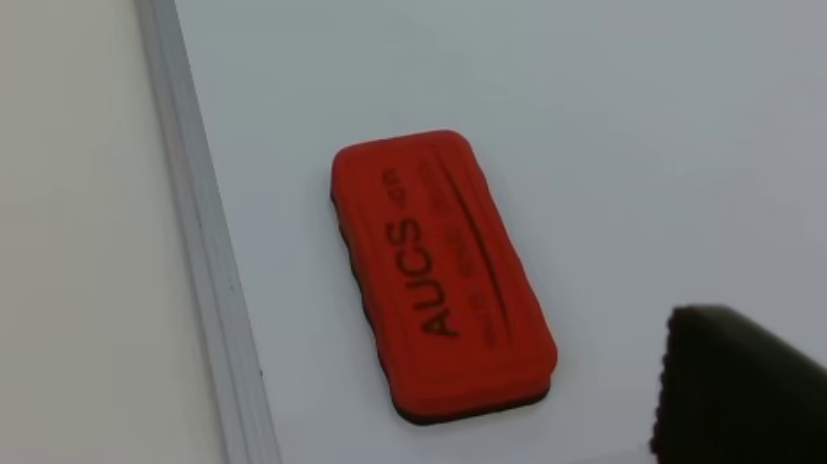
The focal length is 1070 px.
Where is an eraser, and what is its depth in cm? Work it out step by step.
Location: (452, 309)
Opposite edges: (403, 138), (484, 412)
Apparent span = √((484 - 403)² + (412 - 138)²) = 286 px
Physical span ≈ 10.4 cm
Depth = focal length × physical span / apparent span = 1070 × 10.4 / 286 = 38.9 cm
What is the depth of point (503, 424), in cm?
36.1
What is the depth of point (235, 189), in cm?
42.5
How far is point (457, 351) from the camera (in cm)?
35.5
